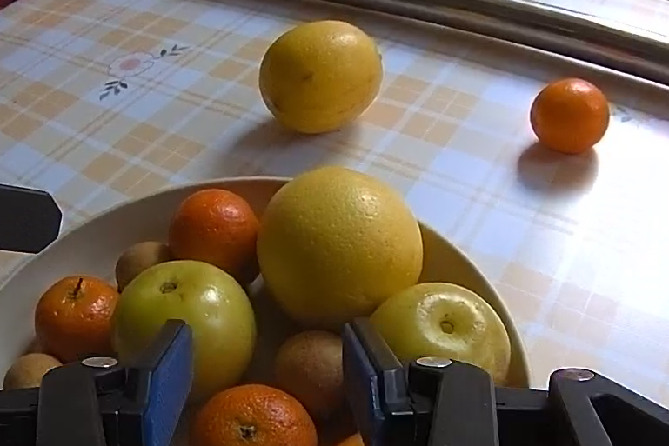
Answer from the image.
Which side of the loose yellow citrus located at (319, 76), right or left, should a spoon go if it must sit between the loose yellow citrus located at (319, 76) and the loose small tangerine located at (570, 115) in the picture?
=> right
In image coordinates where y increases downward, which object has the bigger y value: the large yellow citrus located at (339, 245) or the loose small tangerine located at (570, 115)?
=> the large yellow citrus
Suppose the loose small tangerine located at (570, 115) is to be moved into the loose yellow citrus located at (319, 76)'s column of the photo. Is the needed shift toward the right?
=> no
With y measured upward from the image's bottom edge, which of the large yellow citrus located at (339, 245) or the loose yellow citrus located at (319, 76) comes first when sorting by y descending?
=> the loose yellow citrus
